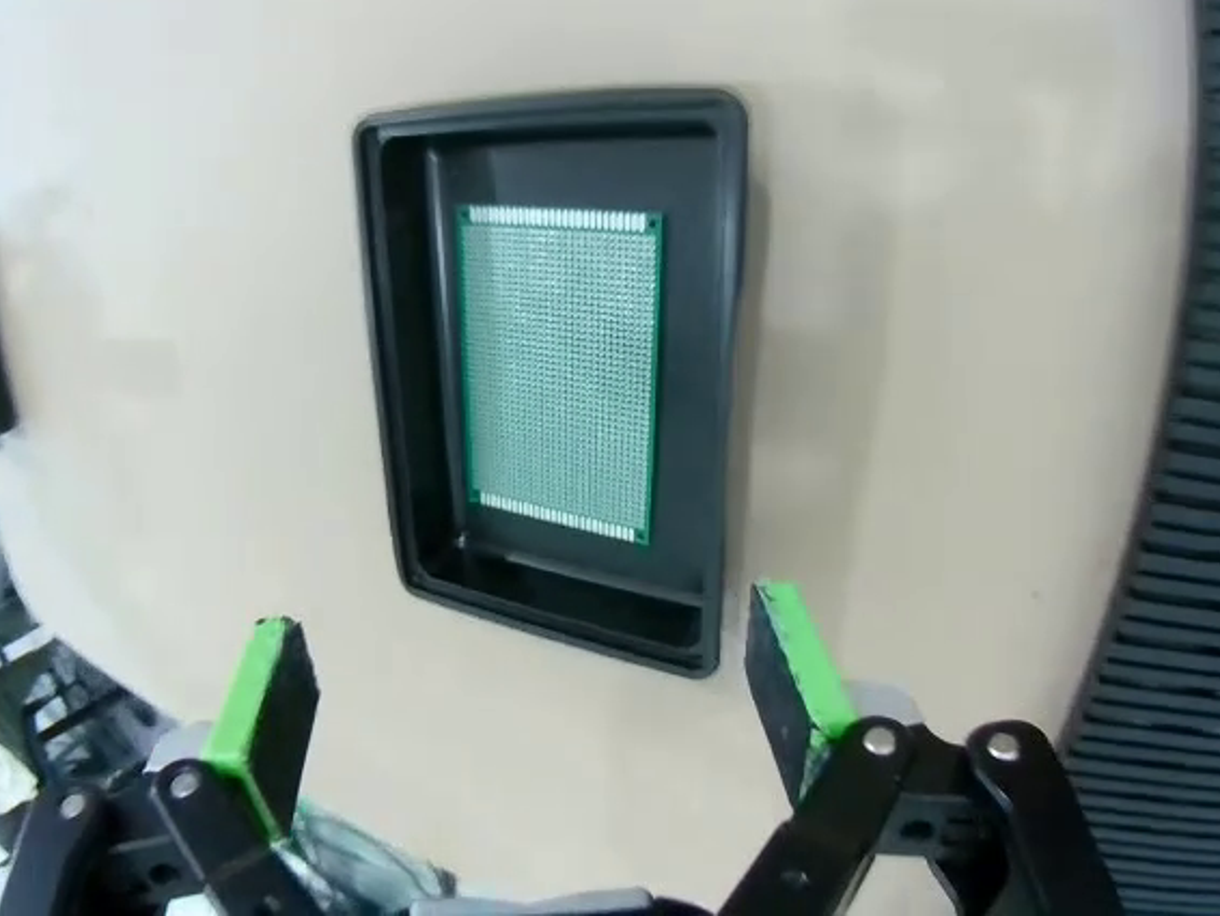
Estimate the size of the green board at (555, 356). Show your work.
True size ≈ 12.0 cm
Edge pixels: (551, 522), (560, 207)
Size in pixels = √((560 − 551)² + (522 − 207)²) = 315 px
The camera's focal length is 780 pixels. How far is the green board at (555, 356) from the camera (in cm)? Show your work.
Depth = focal length × true size / size in pixels = 780 × 12.0 / 315 = 29.7 cm
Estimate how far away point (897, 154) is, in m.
0.205
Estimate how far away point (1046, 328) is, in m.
0.200
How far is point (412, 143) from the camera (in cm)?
26.6
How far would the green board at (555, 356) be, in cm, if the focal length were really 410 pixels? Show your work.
Depth = focal length × true size / size in pixels = 410 × 12.0 / 315 = 15.6 cm
